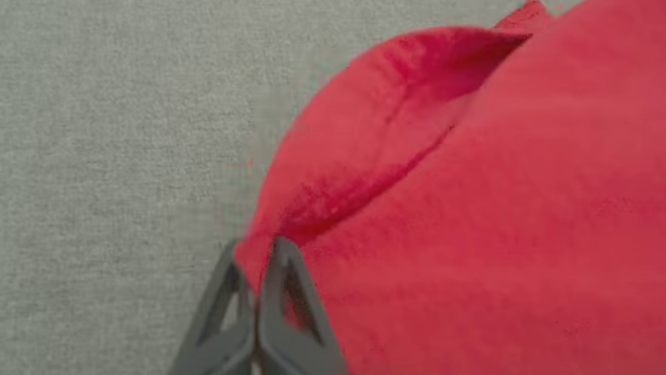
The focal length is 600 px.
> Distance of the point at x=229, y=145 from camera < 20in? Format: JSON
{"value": true}
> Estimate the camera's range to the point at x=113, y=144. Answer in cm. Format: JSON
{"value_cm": 18.4}
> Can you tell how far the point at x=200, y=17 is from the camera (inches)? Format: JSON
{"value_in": 9.4}
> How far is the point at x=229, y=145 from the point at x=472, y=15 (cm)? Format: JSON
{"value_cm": 14.0}
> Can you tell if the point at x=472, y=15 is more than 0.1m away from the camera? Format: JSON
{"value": true}
